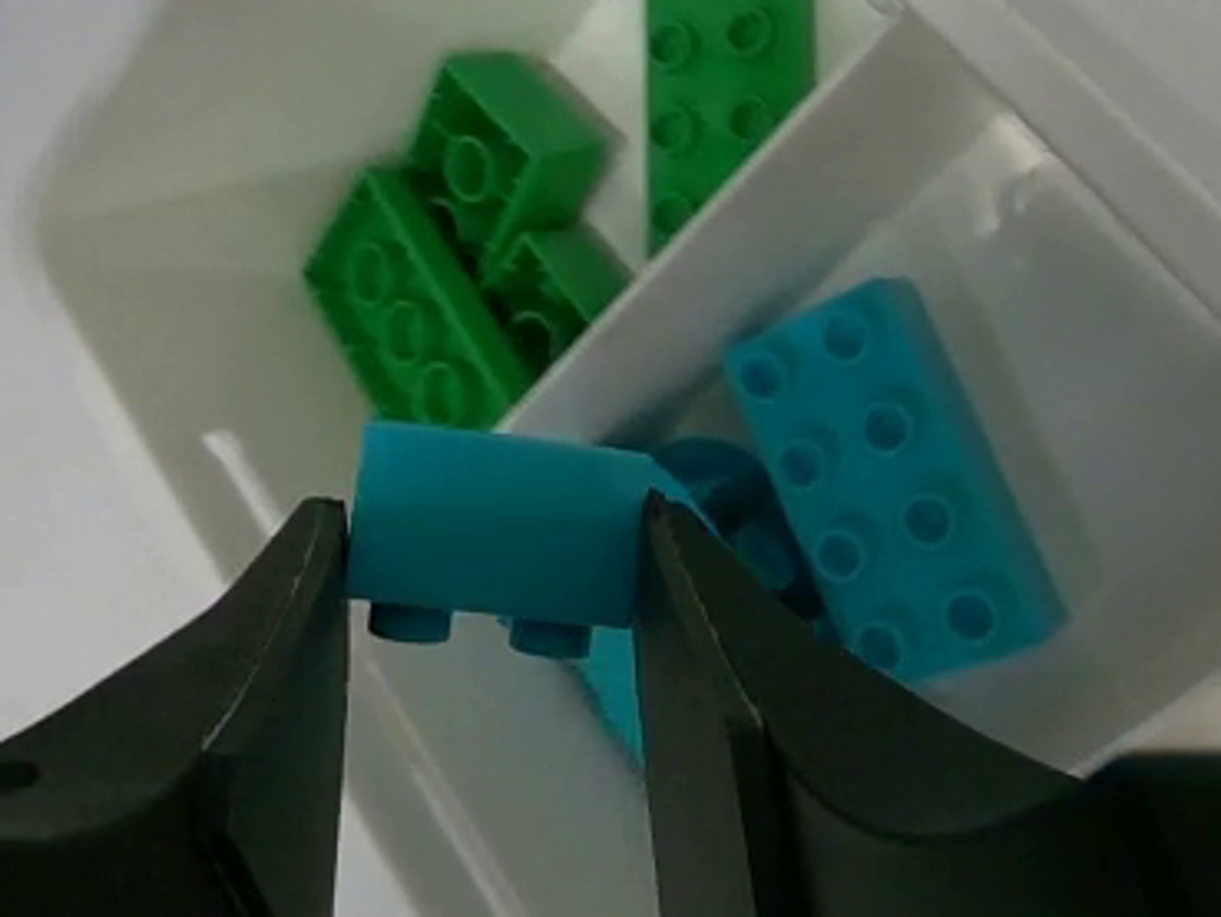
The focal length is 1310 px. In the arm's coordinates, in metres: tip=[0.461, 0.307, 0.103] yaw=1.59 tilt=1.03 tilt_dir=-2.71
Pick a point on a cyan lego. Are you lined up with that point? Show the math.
Cyan lego: at (911, 531)
Where the gripper would land if lowered straight down: (496, 529)
Offset right in the picture ≈ 0.020 m
Offset up in the picture ≈ -0.007 m
Picture right, in the arm's axes = (cos(yaw), sin(yaw)) = (cos(1.59), sin(1.59)) = (-0.019, 1.000)
Picture up, in the arm's axes = (-sin(yaw), cos(yaw)) = (-1.000, -0.019)
Move = offset right × picture right + offset up × picture up = 0.020 × (-0.019, 1.000) + (-0.007) × (-1.000, -0.019) = (0.007, 0.020) m
Goal = tip + move = (0.461, 0.307) + (0.007, 0.020) = (0.468, 0.327) m
Distance to move = √(0.007² + 0.020²) = 0.021 m
Lined up (within 0.02 m)? 0.021 ≥ 0.02, so no
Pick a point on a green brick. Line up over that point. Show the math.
Green brick: at (425, 349)
Where the gripper would land if lowered straight down: (496, 529)
Offset right in the picture ≈ -0.072 m
Offset up in the picture ≈ 0.024 m
Picture right, in the arm's axes = (cos(yaw), sin(yaw)) = (cos(1.59), sin(1.59)) = (-0.019, 1.000)
Picture up, in the arm's axes = (-sin(yaw), cos(yaw)) = (-1.000, -0.019)
Move = offset right × picture right + offset up × picture up = -0.072 × (-0.019, 1.000) + 0.024 × (-1.000, -0.019) = (-0.023, -0.072) m
Goal = tip + move = (0.461, 0.307) + (-0.023, -0.072) = (0.438, 0.235) m
Distance to move = √((-0.023)² + (-0.072)²) = 0.076 m
Lined up already (within 0.02 m)? 0.076 ≥ 0.02, so no
